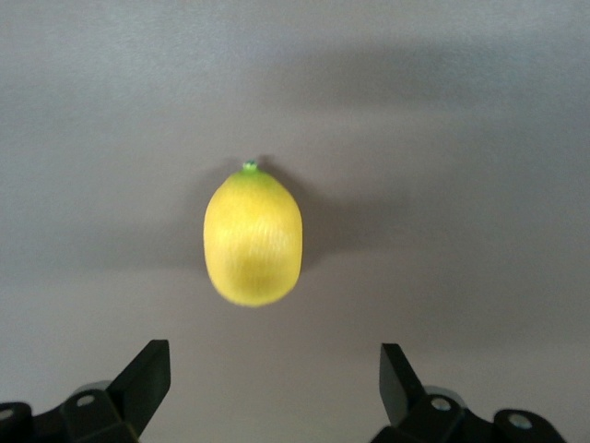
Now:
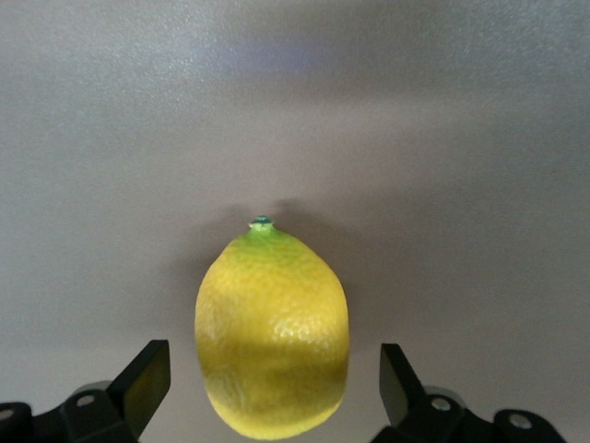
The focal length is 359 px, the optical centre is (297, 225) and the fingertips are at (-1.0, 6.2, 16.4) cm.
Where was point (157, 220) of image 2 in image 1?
[170, 165]
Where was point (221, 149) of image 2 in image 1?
[225, 118]
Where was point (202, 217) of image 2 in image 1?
[206, 164]
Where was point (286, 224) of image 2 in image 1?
[266, 171]
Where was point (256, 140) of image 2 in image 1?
[252, 114]
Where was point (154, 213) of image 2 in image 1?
[172, 160]
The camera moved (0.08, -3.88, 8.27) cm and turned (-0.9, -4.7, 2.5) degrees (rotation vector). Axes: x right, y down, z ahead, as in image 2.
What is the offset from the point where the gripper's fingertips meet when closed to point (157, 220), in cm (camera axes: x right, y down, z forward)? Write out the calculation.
In image 1: (170, 165)
Lens distortion: small
Corrected for the turn = (170, 165) rotated by (0.9, 4.7, -2.5) degrees = (199, 166)
Disparity in y = 166 - 220 = -54 px
Pixels from centre = 166 - 225 = -59 px
Depth = (focal length × move down - pixels from centre × move ahead) / disparity = (359 × (-3.88) - (-59) × 8.27) / (-54) = (-1392.92 - (-487.93)) / (-54) = -904.99 / (-54) = 16.8 cm
Right of the camera = (x - centre x) × depth / focal length = (157 - 297) × 16.8 / 359 = -6.6 cm
Down from the camera = (y - centre y) × depth / focal length = (220 - 225) × 16.8 / 359 = -0.2 cm
Offset = (right, down, depth) - fingertips = (-6.6, -0.2, 16.8) - (-1.0, 6.2, 16.4) = (-5.6, -6.4, 0.4) cm
Would the fingertips close on that exact spot? no
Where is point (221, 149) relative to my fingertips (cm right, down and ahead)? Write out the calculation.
In image 1: (225, 118)
Lens distortion: small
Corrected for the turn = (225, 118) rotated by (0.9, 4.7, -2.5) degrees = (250, 116)
Disparity in y = 116 - 149 = -33 px
Pixels from centre = 116 - 225 = -109 px
Depth = (focal length × move down - pixels from centre × move ahead) / disparity = (359 × (-3.88) - (-109) × 8.27) / (-33) = (-1392.92 - (-901.43)) / (-33) = -491.49 / (-33) = 14.9 cm
Right of the camera = (x - centre x) × depth / focal length = (221 - 297) × 14.9 / 359 = -3.2 cm
Down from the camera = (y - centre y) × depth / focal length = (149 - 225) × 14.9 / 359 = -3.2 cm
Offset = (right, down, depth) - fingertips = (-3.2, -3.2, 14.9) - (-1.0, 6.2, 16.4) = (-2.2, -9.4, -1.5) cm
Would the fingertips close on that exact spot? no
